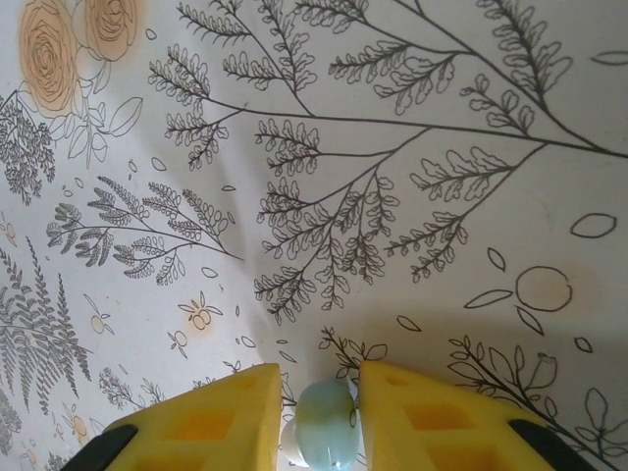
<question>How far are the pincers' tips from the light-blue earbud in inches?</question>
<answer>0.5 in.</answer>
